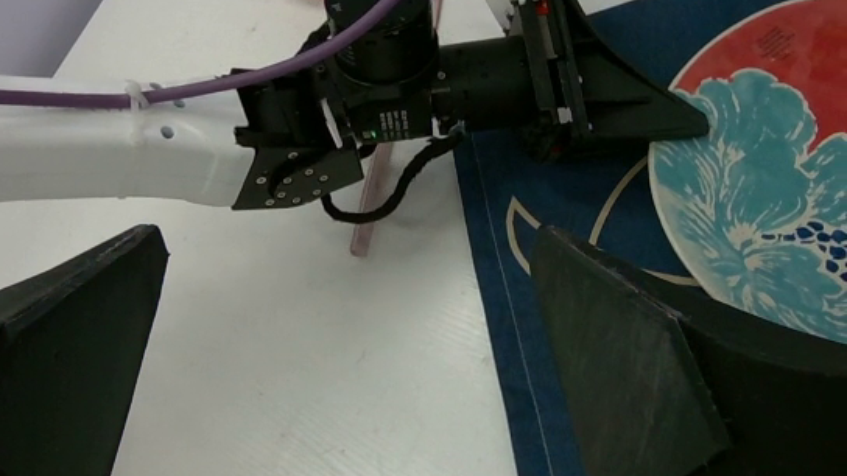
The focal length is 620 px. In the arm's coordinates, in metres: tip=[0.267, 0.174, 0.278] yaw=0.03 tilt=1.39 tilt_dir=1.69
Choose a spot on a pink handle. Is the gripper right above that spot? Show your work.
Pink handle: at (363, 238)
Going straight down, the gripper lands at: (551, 390)
Error right in the picture ≈ -0.121 m
Error up in the picture ≈ 0.117 m
Picture right, in the arm's axes = (cos(yaw), sin(yaw)) = (cos(0.03), sin(0.03)) = (1.000, 0.030)
Picture up, in the arm's axes = (-sin(yaw), cos(yaw)) = (-0.030, 1.000)
Move = error right × picture right + error up × picture up = -0.121 × (1.000, 0.030) + 0.117 × (-0.030, 1.000) = (-0.125, 0.113) m
Goal = tip + move = (0.267, 0.174) + (-0.125, 0.113) = (0.142, 0.287) m
Length of the move = √((-0.125)² + 0.113²) = 0.169 m
Lined up (within 0.02 m)? 0.169 ≥ 0.02, so no
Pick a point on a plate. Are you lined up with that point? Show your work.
Plate: at (769, 185)
Going straight down, the gripper lands at: (551, 390)
Error right in the picture ≈ 0.140 m
Error up in the picture ≈ 0.100 m
Picture right, in the arm's axes = (cos(yaw), sin(yaw)) = (cos(0.03), sin(0.03)) = (1.000, 0.030)
Picture up, in the arm's axes = (-sin(yaw), cos(yaw)) = (-0.030, 1.000)
Move = error right × picture right + error up × picture up = 0.140 × (1.000, 0.030) + 0.100 × (-0.030, 1.000) = (0.137, 0.104) m
Goal = tip + move = (0.267, 0.174) + (0.137, 0.104) = (0.404, 0.278) m
Length of the move = √(0.137² + 0.104²) = 0.172 m
Lined up (within 0.02 m)? 0.172 ≥ 0.02, so no
